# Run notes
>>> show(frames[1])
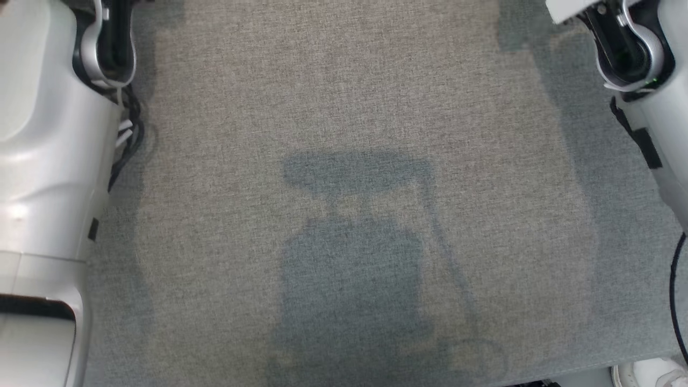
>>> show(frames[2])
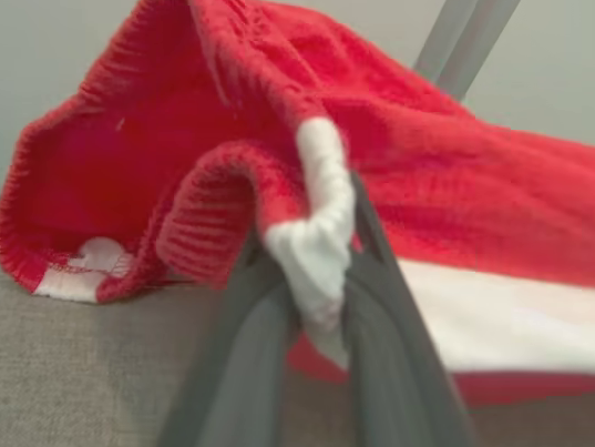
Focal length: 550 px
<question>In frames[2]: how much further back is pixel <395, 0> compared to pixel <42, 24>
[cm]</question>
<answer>5.4 centimeters</answer>
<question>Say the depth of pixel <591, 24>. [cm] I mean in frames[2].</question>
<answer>45.1 centimeters</answer>
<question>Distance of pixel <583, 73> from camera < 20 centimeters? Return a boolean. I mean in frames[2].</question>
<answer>False</answer>
